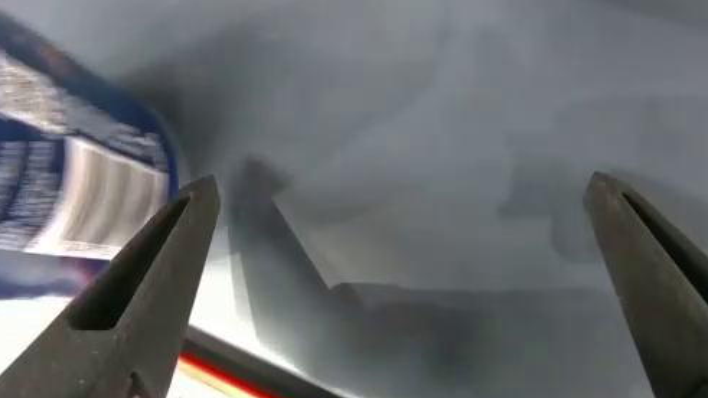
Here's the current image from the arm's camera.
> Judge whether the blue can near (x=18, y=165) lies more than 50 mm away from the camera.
yes
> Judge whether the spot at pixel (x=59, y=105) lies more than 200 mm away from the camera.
no
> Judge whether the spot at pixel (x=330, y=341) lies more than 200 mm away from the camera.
no
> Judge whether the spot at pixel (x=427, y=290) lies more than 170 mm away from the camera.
no
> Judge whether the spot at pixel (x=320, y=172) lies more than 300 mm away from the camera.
no
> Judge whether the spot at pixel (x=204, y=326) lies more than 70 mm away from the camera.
yes
